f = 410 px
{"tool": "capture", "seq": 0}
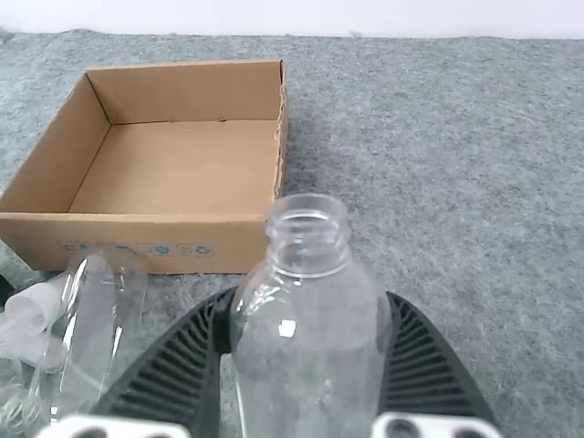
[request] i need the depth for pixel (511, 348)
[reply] 23.0 cm
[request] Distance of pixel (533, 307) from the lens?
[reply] 24.4 cm
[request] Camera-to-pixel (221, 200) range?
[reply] 31.7 cm
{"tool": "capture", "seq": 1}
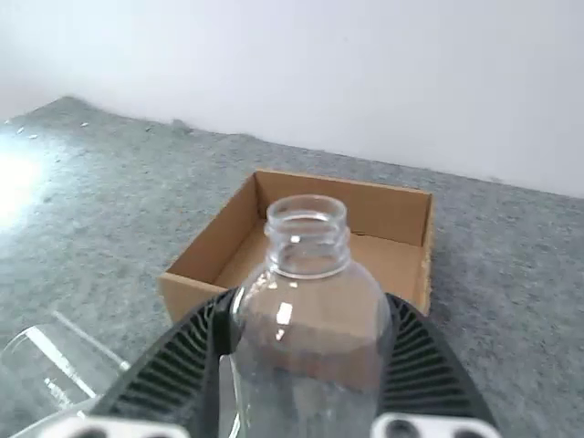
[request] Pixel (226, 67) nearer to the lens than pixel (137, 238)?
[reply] no
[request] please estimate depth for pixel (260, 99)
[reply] 58.4 cm
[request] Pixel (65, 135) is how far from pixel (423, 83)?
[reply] 51.3 cm
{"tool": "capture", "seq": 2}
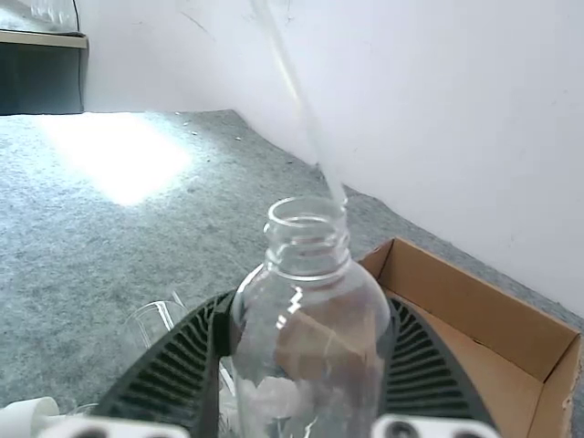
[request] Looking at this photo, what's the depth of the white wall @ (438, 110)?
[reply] 53.5 cm
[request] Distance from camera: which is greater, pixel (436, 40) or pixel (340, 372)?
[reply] pixel (436, 40)
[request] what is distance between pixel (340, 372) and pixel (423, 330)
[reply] 2.4 cm
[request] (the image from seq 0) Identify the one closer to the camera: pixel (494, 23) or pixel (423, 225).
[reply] pixel (423, 225)
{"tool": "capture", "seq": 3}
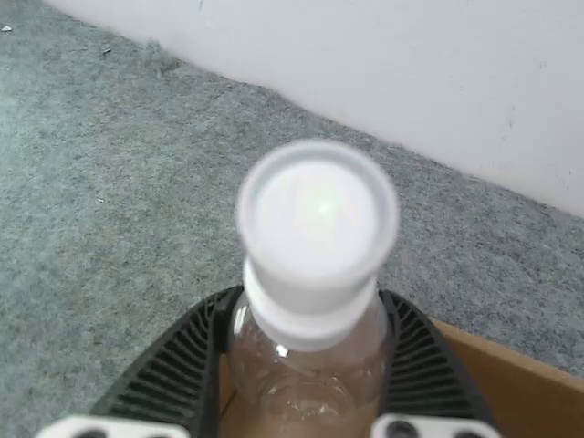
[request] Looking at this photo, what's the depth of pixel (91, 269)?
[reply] 23.4 cm
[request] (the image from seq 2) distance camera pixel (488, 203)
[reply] 52.3 cm
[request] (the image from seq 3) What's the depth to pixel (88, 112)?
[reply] 30.5 cm
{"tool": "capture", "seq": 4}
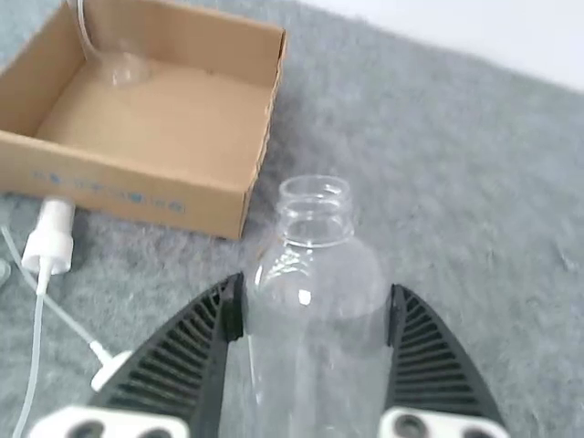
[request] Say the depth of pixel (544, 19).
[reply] 44.9 cm
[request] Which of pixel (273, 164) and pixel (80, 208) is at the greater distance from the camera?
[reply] pixel (273, 164)
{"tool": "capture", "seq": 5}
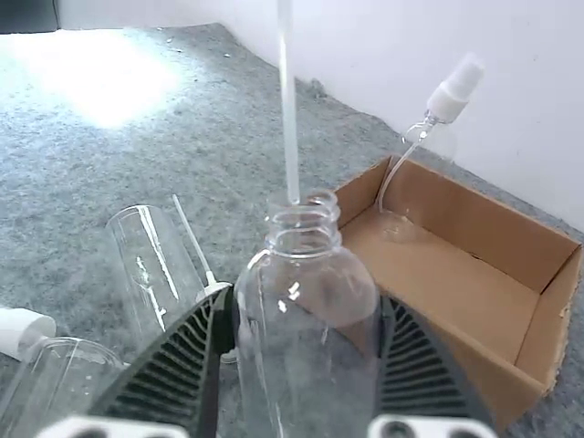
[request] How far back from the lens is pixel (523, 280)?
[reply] 36.7 cm
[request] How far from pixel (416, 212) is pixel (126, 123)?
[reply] 32.2 cm
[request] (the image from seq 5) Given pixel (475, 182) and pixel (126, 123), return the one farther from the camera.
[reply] pixel (475, 182)
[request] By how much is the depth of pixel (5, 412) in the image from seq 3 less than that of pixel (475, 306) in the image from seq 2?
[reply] 19.0 cm
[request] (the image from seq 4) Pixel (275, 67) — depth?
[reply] 35.4 cm
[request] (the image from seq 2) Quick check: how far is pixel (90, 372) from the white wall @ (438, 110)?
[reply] 47.9 cm
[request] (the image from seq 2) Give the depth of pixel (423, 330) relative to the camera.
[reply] 10.3 cm
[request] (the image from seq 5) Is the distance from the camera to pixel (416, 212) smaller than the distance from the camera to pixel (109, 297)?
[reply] no
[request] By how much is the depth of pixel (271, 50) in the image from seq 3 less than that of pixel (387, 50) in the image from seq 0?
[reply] 13.8 cm
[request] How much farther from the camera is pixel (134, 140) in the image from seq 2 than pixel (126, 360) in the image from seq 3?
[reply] 38.3 cm
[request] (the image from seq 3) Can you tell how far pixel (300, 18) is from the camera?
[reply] 27.8 cm
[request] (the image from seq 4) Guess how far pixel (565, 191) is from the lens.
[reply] 36.3 cm
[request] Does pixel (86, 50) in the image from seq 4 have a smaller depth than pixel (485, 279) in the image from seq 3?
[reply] no
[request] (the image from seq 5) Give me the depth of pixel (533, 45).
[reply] 43.7 cm
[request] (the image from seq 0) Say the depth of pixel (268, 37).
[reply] 48.3 cm
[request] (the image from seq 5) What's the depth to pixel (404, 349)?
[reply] 10.0 cm
